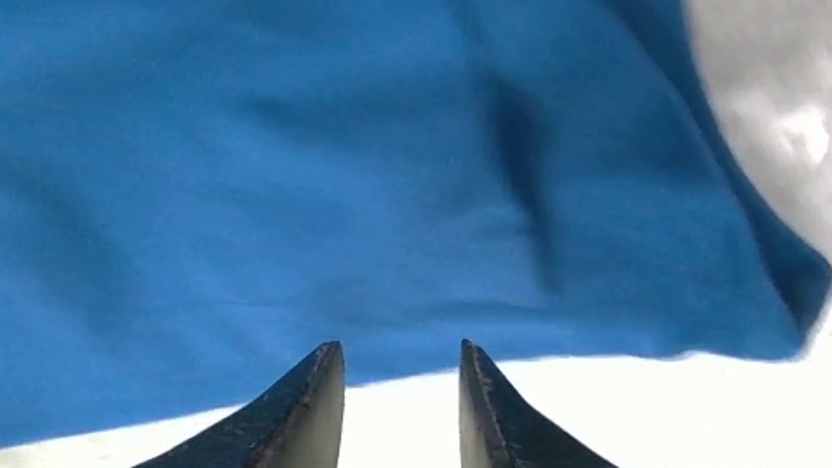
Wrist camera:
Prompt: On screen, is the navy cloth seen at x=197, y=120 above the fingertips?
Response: Yes.

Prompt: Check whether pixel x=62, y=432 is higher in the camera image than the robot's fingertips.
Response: No.

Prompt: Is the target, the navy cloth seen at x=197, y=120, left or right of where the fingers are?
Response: The navy cloth seen at x=197, y=120? left.

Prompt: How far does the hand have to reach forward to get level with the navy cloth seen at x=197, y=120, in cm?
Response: Close to 6.6cm.

